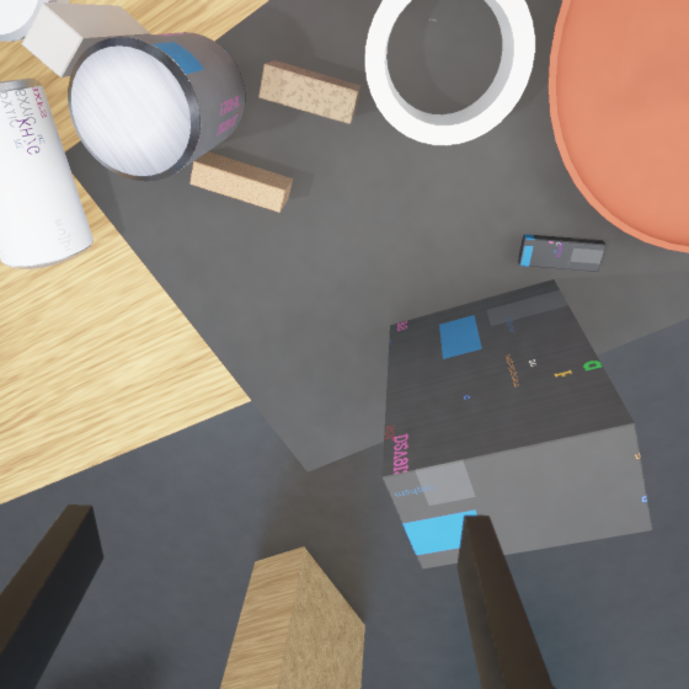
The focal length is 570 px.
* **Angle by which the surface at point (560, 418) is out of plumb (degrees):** 0 degrees
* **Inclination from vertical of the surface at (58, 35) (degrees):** 90 degrees
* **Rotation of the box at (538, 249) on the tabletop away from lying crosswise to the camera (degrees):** 3 degrees
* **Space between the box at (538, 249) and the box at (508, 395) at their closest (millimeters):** 12 millimetres
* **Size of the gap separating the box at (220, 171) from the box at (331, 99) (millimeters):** 54 millimetres
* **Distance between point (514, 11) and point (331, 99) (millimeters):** 117 millimetres
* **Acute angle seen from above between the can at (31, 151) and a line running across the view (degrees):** 84 degrees
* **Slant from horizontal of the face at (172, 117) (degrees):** 0 degrees
